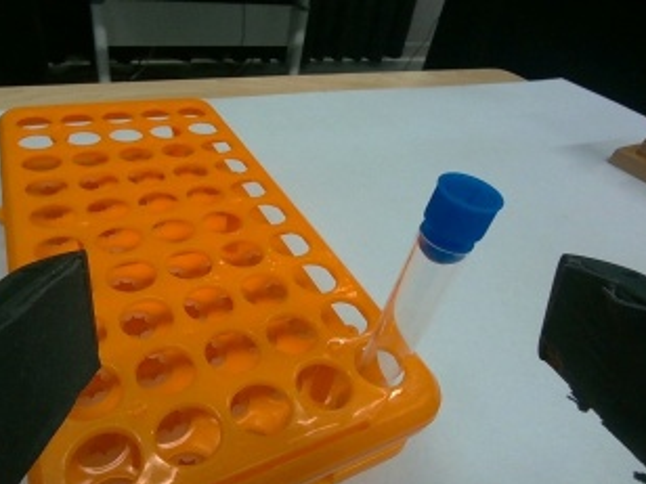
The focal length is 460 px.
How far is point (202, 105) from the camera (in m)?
0.296
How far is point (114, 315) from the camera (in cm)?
15.6
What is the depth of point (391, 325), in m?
0.138
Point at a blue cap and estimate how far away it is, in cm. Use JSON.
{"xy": [464, 204], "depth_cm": 10.6}
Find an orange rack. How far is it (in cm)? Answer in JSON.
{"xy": [229, 411], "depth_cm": 13.5}
